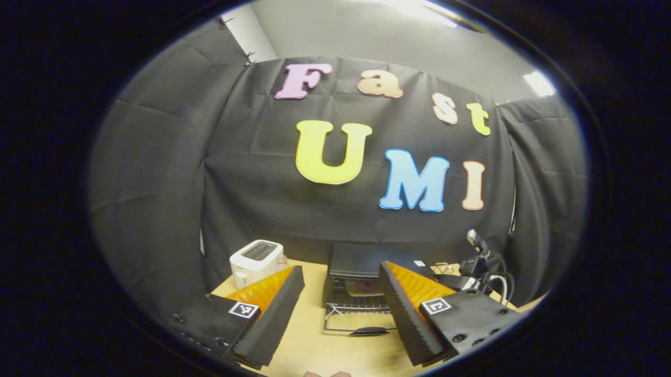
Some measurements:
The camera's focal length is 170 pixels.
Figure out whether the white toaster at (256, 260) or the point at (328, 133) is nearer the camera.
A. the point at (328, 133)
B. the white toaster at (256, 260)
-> B
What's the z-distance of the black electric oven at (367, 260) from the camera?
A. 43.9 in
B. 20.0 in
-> B
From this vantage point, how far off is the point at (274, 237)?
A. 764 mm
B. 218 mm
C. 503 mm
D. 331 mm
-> A
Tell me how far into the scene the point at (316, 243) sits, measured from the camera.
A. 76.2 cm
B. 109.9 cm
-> A
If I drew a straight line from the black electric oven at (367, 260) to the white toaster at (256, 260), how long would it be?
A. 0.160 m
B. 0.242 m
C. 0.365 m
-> C
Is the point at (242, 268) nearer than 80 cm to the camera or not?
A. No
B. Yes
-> B
